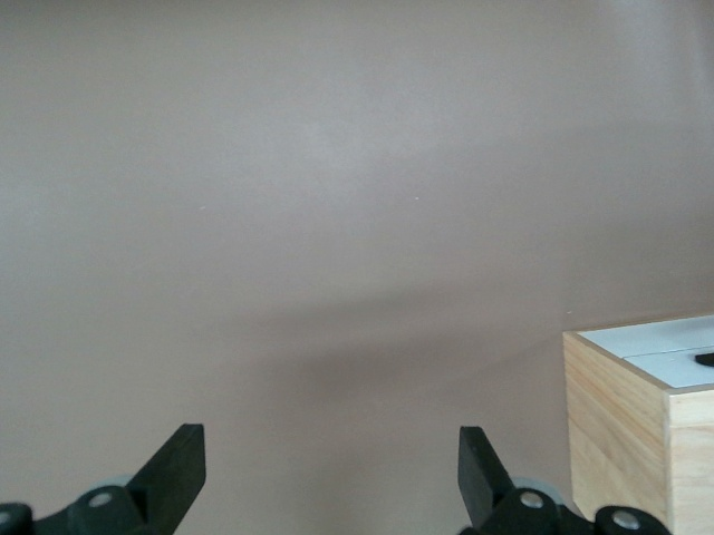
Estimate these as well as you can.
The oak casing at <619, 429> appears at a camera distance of 0.472 metres.
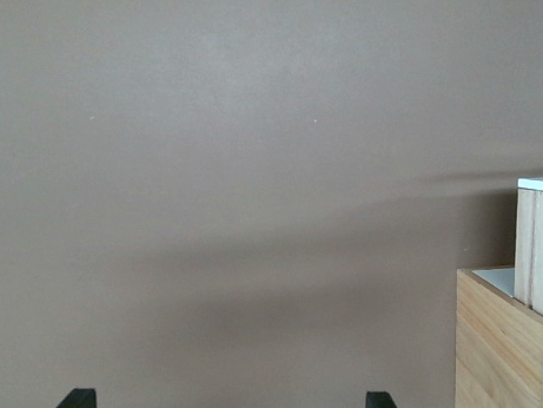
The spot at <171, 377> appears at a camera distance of 0.617 metres.
